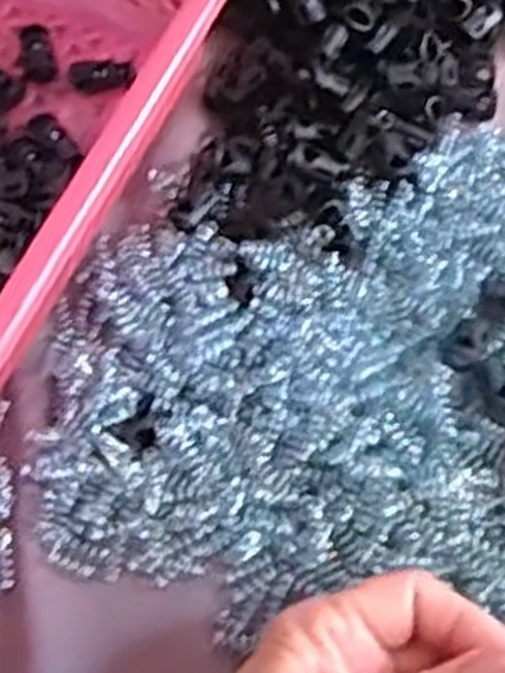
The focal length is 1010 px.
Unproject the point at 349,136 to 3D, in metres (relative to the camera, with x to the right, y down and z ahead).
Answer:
(0.038, -0.078, 0.391)

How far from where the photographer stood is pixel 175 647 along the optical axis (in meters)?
0.358

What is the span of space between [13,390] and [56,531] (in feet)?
0.181

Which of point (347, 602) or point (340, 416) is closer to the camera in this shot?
point (347, 602)

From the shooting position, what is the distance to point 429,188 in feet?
1.282

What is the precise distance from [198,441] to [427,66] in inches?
6.70

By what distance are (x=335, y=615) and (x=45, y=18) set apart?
0.289m

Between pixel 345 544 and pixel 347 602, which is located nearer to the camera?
pixel 347 602

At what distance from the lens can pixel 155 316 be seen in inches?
15.34

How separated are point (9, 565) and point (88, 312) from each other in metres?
0.094

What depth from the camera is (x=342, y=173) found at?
0.396 metres

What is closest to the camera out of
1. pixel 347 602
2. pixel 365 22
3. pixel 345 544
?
pixel 347 602

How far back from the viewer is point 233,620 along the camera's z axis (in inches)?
14.06

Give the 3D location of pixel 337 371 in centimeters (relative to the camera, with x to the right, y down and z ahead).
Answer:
(3.1, 1.2, 36.7)

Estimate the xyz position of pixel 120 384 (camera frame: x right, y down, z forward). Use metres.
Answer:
(-0.047, 0.016, 0.381)

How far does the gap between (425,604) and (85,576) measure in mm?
120

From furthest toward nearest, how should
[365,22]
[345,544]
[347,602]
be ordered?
[365,22]
[345,544]
[347,602]

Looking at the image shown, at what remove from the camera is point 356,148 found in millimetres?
391

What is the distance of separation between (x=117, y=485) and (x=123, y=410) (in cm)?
2.6

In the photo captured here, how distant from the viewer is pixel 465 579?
34.7cm

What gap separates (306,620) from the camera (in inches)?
12.51

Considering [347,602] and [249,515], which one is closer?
[347,602]

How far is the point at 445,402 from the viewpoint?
14.14 inches
